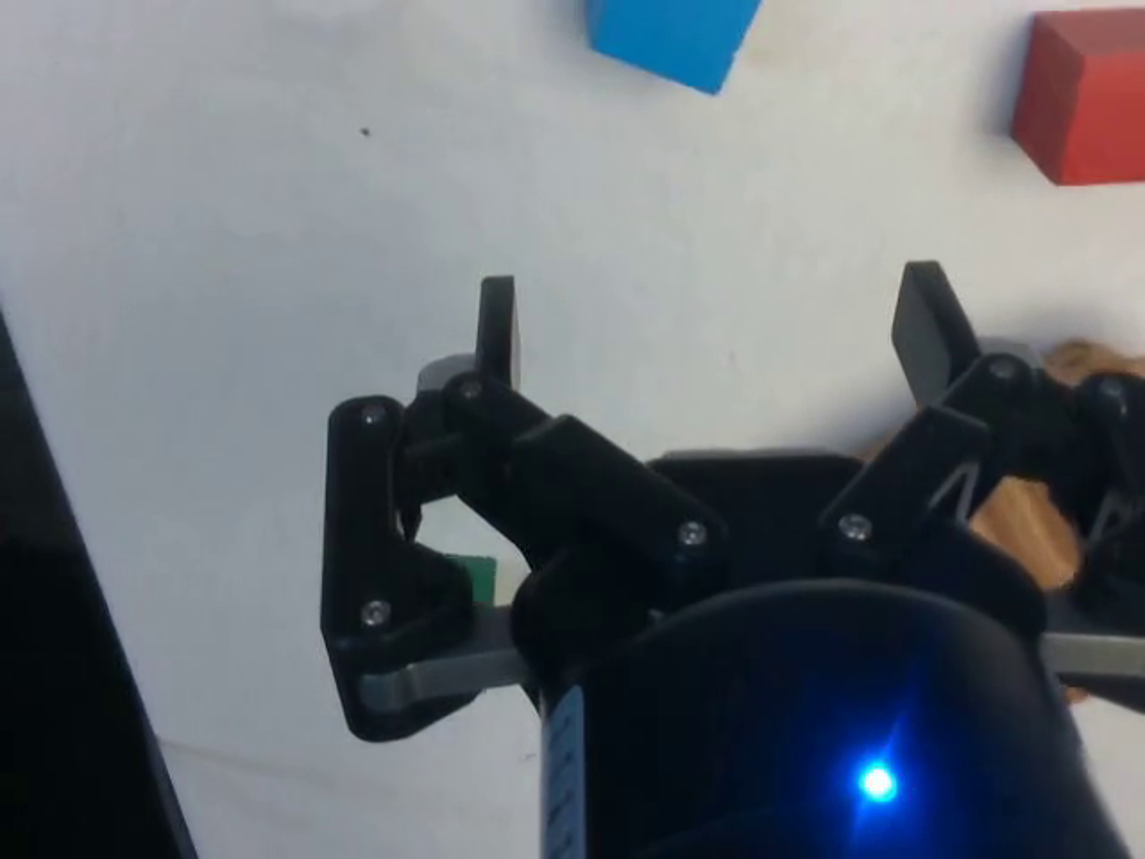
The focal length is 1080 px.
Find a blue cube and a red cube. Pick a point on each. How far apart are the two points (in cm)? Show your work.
Blue cube: pixel (686, 40), depth ~ 36.6 cm
Red cube: pixel (1079, 117), depth ~ 38.6 cm
Difference across the image ~ 14.2 cm
Depth difference = 38.6 - 36.6 = 2.0 cm
Total distance = sqrt(difference across the image**2 + depth difference**2) = sqrt(14.2**2 + 2.0**2) = 14.3 cm
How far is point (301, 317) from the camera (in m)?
0.490
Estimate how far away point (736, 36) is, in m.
0.366
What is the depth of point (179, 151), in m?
0.442
